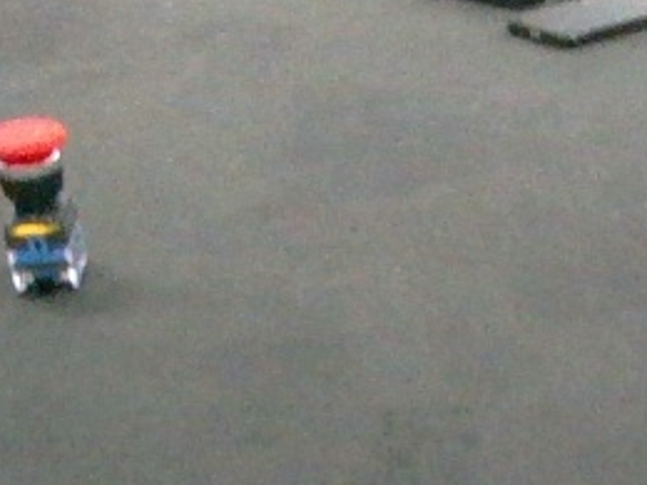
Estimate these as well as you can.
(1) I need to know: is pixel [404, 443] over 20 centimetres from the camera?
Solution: Yes
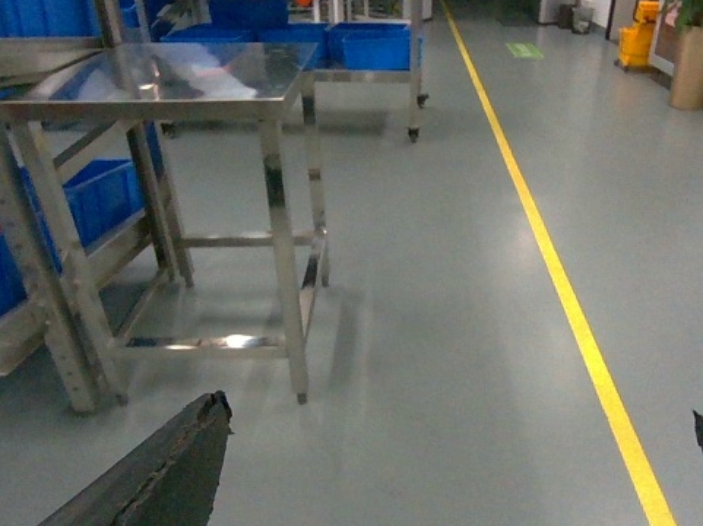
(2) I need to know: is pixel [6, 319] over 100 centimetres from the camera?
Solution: Yes
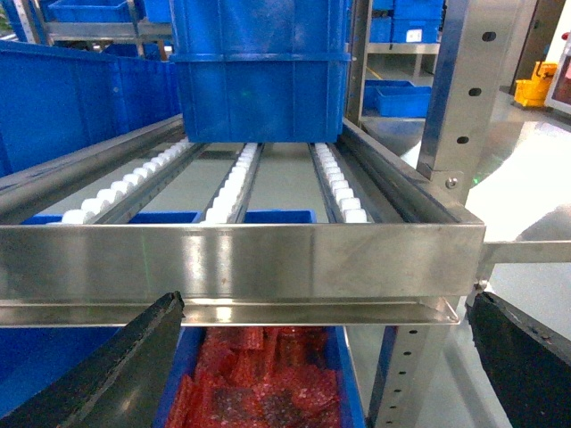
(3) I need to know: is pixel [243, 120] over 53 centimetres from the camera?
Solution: Yes
